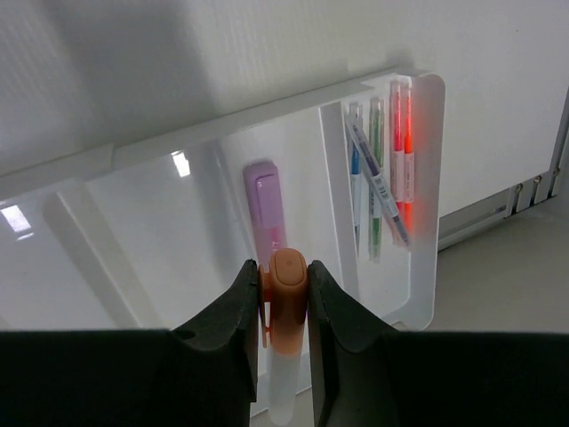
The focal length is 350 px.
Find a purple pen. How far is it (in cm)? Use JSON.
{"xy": [260, 175], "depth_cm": 24.3}
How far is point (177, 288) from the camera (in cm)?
27.3
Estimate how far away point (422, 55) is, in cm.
26.3
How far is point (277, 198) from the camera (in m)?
0.256
